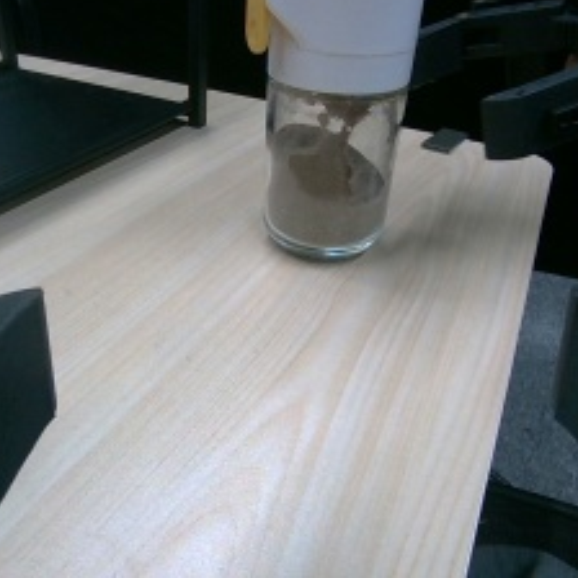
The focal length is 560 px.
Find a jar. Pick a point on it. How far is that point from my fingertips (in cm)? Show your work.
Where the fingertips would meet: pixel (306, 306), depth ~ 11.4 cm
Jar: pixel (331, 153), depth ~ 21.4 cm
Forward = object depth - fingertip depth = 21.4 - 11.4 = 10.0 cm
Right of the fingertips ~ 1.8 cm
Down from the fingertips ~ -5.2 cm
Total distance = sqrt(forward**2 + right**2 + down**2) = sqrt(10.0**2 + 1.8**2 + (-5.2)**2) = 11.4 cm
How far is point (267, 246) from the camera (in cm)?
25.1
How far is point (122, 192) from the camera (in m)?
0.294
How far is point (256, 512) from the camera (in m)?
0.137
